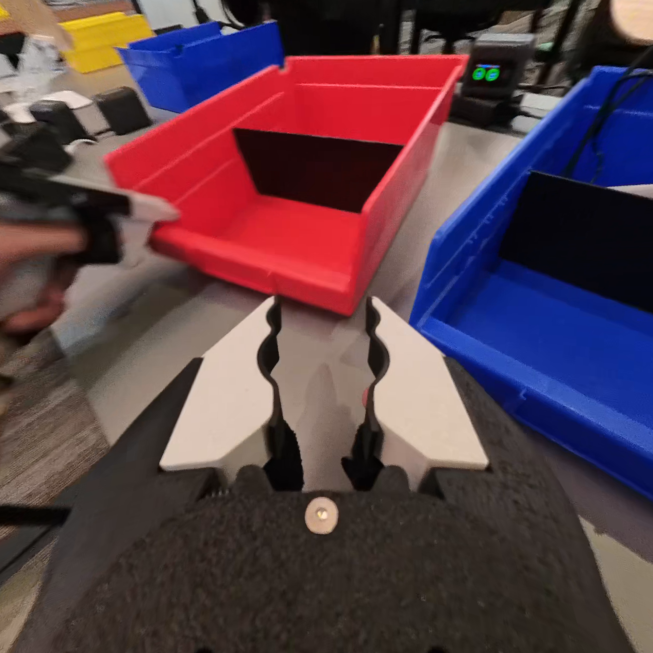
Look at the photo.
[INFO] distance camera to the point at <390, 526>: 2 inches
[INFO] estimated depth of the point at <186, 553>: 2 inches
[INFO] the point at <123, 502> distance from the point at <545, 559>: 3 inches
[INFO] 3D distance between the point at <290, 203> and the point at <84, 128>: 22 inches
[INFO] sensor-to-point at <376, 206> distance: 6 inches
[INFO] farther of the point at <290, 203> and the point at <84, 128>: The point at <84, 128>
